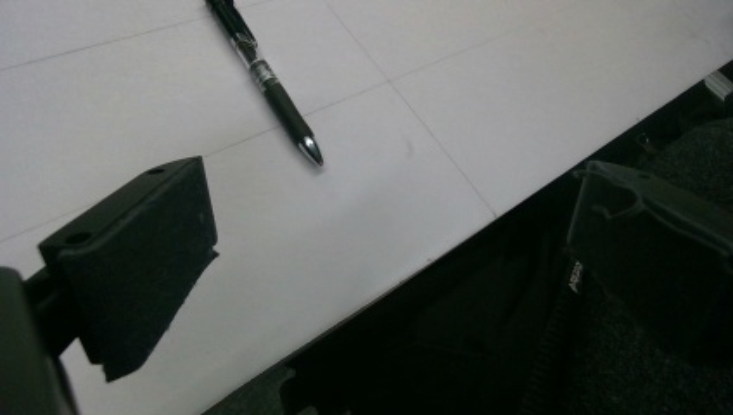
In terms of depth, which comes first from the camera: pixel (555, 42) or pixel (429, 109)? Pixel (429, 109)
In terms of depth, which comes first from the camera: the pen at (263, 78) or pixel (484, 106)? The pen at (263, 78)
In terms of depth, which comes first from the camera: pixel (246, 360) or pixel (66, 23)? Pixel (246, 360)
